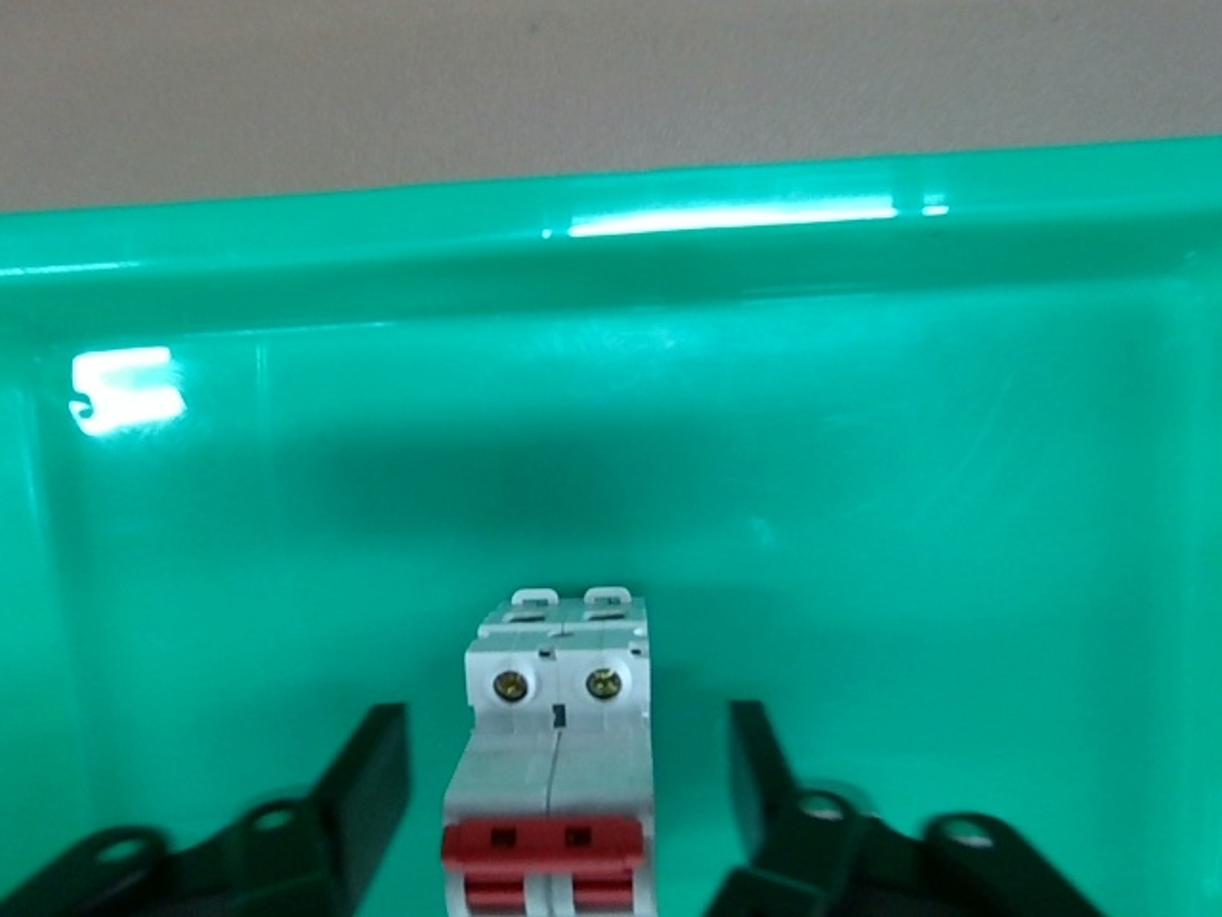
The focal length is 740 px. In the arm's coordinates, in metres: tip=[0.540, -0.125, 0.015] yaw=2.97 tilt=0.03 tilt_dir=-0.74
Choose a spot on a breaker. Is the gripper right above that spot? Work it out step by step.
Breaker: at (556, 774)
Spot straight below the gripper: (566, 730)
Gap right in the image ≈ 0.001 m
Gap up in the image ≈ 0.008 m, after correcting for the viewing angle (in raw pixels, the point is below the landing spot)
Image right, in the arm's axes = (cos(yaw), sin(yaw)) = (cos(2.97), sin(2.97)) = (-0.985, 0.171)
Image up, in the arm's axes = (-sin(yaw), cos(yaw)) = (-0.171, -0.985)
Move = gap right * image right + gap up * image up = 0.001 * (-0.985, 0.171) + 0.008 * (-0.171, -0.985) = (-0.002, -0.008) m
New position = tip + move = (0.540, -0.125) + (-0.002, -0.008) = (0.538, -0.133) m
Distance to move = sqrt((-0.002)^2 + (-0.008)^2) = 0.008 m
Lined up (within 0.02 m)? 0.008 < 0.02, so yes
